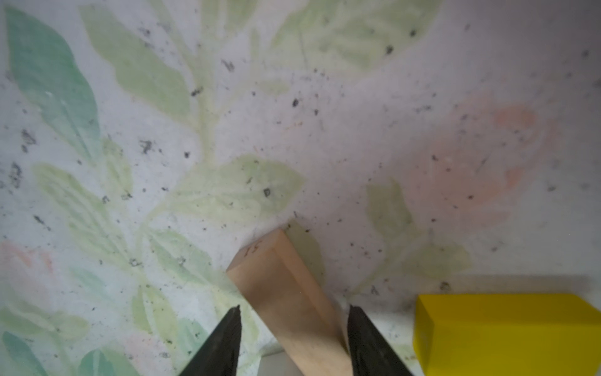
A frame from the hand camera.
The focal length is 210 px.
Compute the depth of point <370, 194> in camera coordinates. [centimeters]
Answer: 8.2 centimetres.
Need depth of point <277, 29> from the camera. [centimeters]
Answer: 6.8 centimetres.
What's the camera-distance offset of point <92, 345> beyond point <366, 223>, in centimeters?
Answer: 4.6 centimetres.
is the camera less than 5 centimetres away from point <292, 291>
Answer: Nope.
In this picture, how far from the camera is point <54, 51>, in centimeters?
Answer: 7.8 centimetres.
